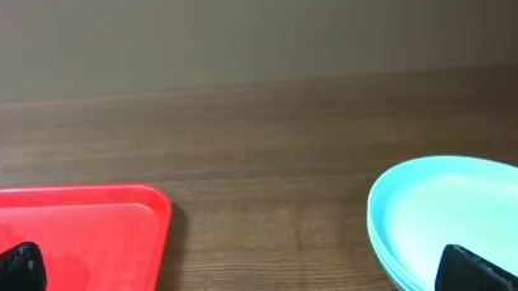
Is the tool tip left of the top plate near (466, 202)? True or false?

True.

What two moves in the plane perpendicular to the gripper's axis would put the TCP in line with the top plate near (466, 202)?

Right by 19.7 cm, then down by 14.8 cm.

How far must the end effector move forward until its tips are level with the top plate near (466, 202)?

22.1 cm.

